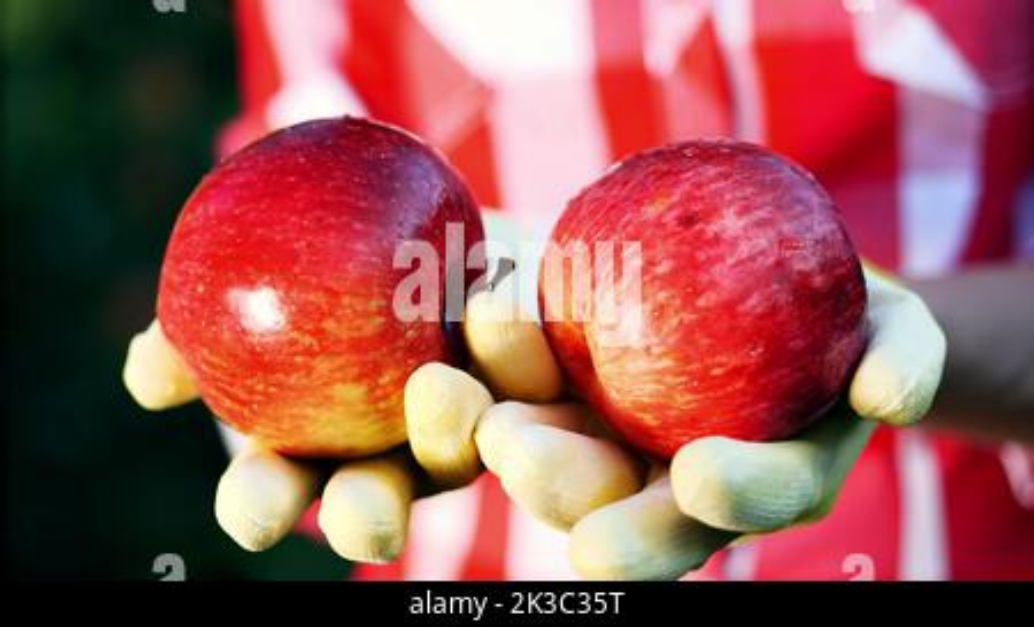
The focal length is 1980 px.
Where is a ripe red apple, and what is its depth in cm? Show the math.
Location: (311, 283)
Opposite edges: (263, 439), (361, 120)
Size in pixels = sqrt((361 - 263)^2 + (439 - 120)^2) = 334 px
Physical size: about 8.4 cm
Distance from the camera = focal length * physical size / size in pixels = 1980 * 8.4 / 334 = 49.8 cm
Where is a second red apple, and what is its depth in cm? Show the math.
Location: (708, 297)
Opposite edges: (541, 279), (862, 313)
Size in pixels = sqrt((862 - 541)^2 + (313 - 279)^2) = 323 px
Physical size: about 7.9 cm
Distance from the camera = focal length * physical size / size in pixels = 1980 * 7.9 / 323 = 48.4 cm
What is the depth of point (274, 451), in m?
0.51
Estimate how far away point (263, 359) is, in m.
0.49
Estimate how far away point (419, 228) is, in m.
0.50
